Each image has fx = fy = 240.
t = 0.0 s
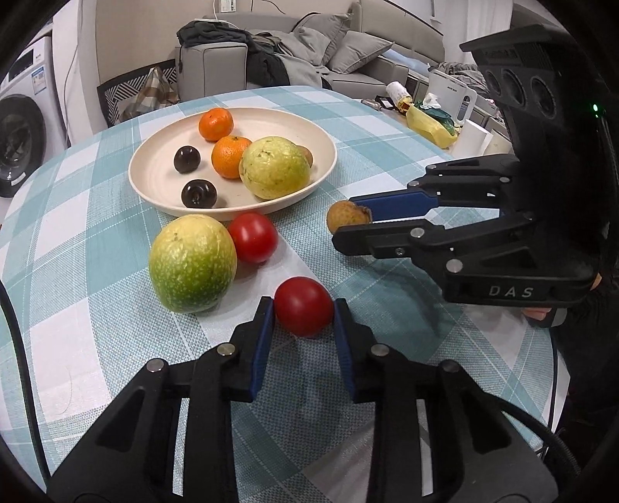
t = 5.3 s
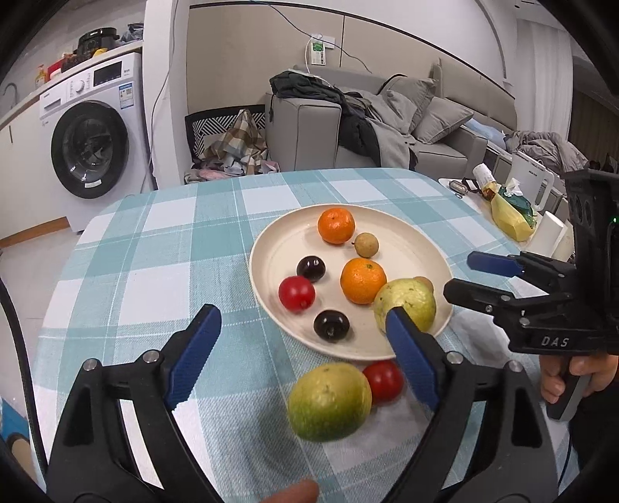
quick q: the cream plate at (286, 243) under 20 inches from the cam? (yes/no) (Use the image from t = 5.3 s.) yes
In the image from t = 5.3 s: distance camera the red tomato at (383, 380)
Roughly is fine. 5 inches
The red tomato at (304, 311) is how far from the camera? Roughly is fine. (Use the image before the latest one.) 4 inches
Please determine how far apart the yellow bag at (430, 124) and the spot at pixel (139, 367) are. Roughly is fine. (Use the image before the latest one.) 29 inches
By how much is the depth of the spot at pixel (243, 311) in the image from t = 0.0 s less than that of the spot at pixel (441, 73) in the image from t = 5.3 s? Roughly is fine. 46 inches
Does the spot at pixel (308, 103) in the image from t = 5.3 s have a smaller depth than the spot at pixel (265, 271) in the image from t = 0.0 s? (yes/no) no
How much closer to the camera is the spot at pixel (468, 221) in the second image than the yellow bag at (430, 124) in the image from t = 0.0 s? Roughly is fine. 7 inches
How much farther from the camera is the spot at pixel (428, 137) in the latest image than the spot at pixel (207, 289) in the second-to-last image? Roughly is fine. 43 inches
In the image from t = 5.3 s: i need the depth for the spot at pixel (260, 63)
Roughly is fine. 47 inches
